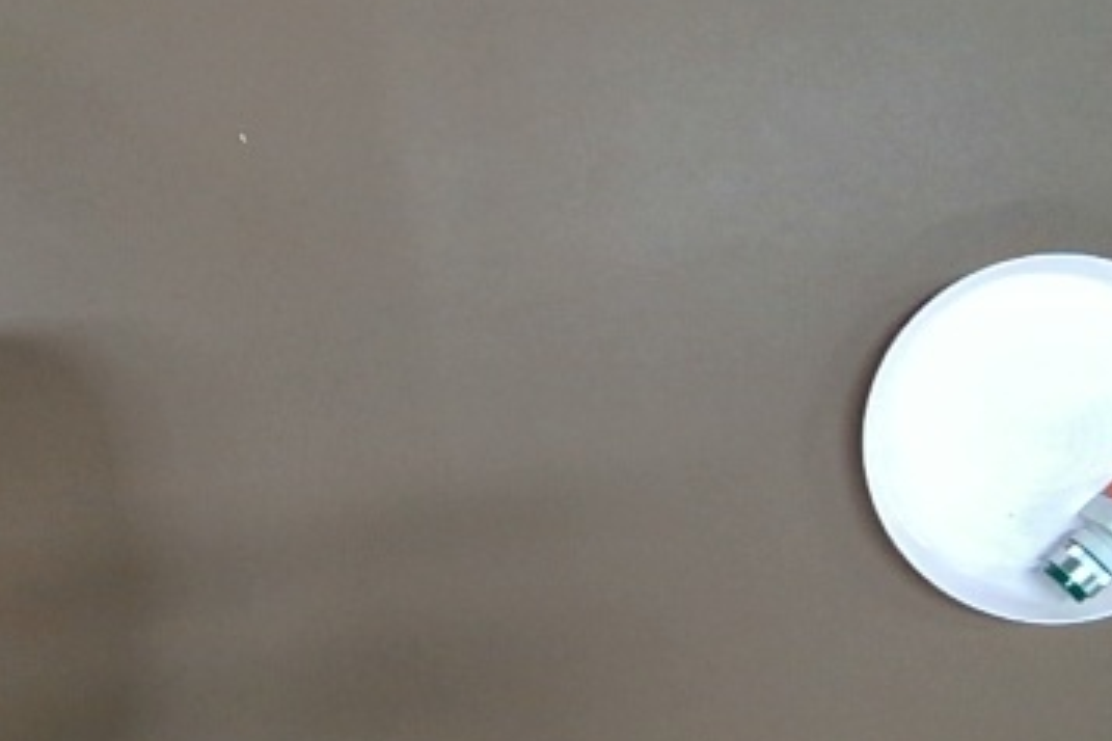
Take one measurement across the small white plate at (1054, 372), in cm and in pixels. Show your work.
Real span ~ 18.4 cm
Edges: (1057, 256), (1057, 624)
Apparent span = 624 - 256 = 368 px
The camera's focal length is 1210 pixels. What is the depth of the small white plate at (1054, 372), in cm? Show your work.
Distance from the camera = focal length * real span / apparent span = 1210 * 18.4 / 368 = 60.5 cm
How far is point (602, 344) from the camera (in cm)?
63.5
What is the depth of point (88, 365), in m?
0.67
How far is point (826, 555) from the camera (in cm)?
62.8
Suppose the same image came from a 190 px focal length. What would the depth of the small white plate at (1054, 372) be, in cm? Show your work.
Distance from the camera = focal length * real span / apparent span = 190 * 18.4 / 368 = 9.5 cm
